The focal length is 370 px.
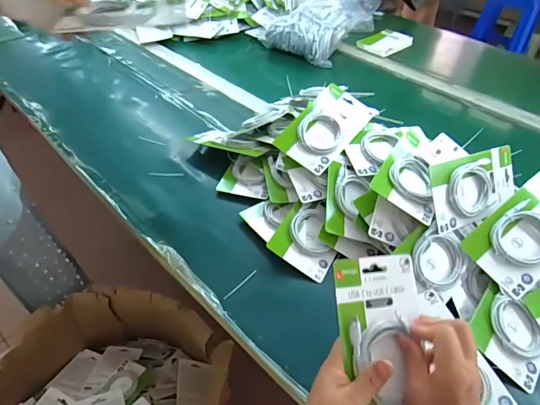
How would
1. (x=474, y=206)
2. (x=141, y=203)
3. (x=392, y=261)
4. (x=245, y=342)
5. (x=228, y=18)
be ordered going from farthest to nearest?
(x=228, y=18)
(x=141, y=203)
(x=474, y=206)
(x=245, y=342)
(x=392, y=261)

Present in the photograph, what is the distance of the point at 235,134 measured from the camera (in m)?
0.77

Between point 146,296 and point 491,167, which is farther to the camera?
point 146,296

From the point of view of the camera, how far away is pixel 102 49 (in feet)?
3.80

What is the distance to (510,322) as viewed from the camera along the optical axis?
50.7cm

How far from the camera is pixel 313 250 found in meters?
0.59

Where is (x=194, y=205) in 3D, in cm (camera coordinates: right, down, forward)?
(-13.7, 0.6, 68.1)

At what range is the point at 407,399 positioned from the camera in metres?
0.37

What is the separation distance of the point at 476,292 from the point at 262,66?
95.4 centimetres

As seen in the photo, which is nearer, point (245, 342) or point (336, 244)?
point (245, 342)

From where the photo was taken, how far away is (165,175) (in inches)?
29.39

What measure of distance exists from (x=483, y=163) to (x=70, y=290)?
95.4 cm

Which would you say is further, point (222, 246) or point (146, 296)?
point (146, 296)

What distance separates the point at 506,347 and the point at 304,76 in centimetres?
90.9

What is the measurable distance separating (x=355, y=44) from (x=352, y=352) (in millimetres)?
1067

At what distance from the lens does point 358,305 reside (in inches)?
16.09

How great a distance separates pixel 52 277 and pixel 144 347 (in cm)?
35.3

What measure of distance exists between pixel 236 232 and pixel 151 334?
0.59 meters

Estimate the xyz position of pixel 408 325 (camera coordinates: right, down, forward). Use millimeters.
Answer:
(145, 130, 394)

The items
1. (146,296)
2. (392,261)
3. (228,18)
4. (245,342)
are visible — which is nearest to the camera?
(392,261)

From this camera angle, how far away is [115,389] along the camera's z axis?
0.91m

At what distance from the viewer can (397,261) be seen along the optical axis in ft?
1.39

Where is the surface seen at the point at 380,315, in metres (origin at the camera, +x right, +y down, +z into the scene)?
(0.118, 0.121, 0.401)
